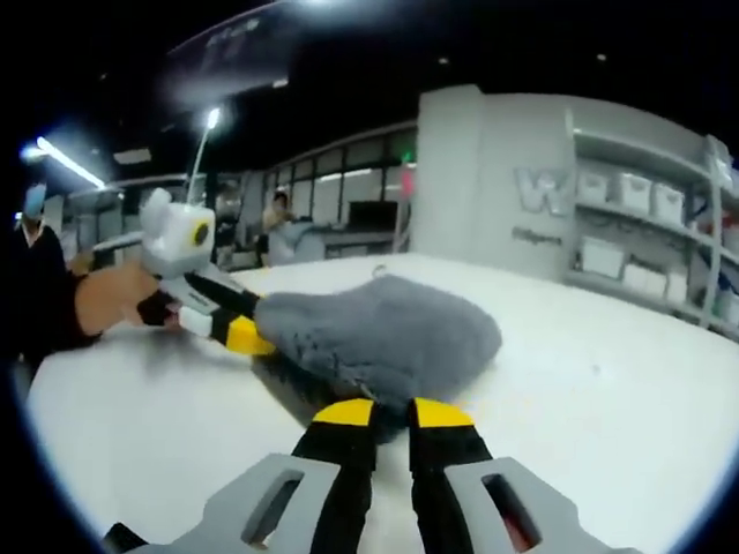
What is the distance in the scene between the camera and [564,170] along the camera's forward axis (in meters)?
1.705

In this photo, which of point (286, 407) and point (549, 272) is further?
point (549, 272)

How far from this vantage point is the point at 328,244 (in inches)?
82.01

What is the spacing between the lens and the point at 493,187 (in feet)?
7.241

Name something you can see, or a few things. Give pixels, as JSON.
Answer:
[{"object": "towel", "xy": [392, 335]}]

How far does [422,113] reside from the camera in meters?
2.309

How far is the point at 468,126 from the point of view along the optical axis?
205.6 centimetres

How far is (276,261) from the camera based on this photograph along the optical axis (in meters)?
2.352

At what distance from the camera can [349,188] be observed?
4100 mm

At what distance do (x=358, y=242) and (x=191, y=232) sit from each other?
2221mm

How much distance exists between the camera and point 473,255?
8.067 ft

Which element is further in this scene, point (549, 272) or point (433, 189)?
point (433, 189)

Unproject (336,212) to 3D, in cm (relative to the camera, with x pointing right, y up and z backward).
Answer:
(-91.5, 138.7, -437.1)

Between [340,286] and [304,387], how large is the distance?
0.314 m

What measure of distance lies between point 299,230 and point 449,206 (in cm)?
152.0

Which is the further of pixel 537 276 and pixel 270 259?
pixel 270 259

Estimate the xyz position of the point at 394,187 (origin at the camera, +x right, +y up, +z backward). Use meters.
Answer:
(0.133, 1.525, -3.535)

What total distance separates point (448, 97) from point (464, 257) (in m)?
1.874
